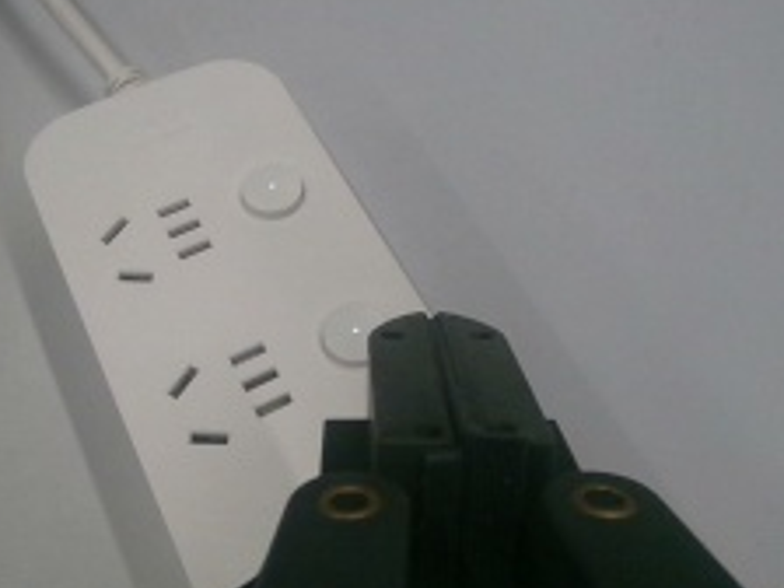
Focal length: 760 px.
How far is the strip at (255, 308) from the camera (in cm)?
16.3
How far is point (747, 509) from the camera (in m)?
0.177
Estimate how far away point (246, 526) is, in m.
0.144
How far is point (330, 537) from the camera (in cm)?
6.5
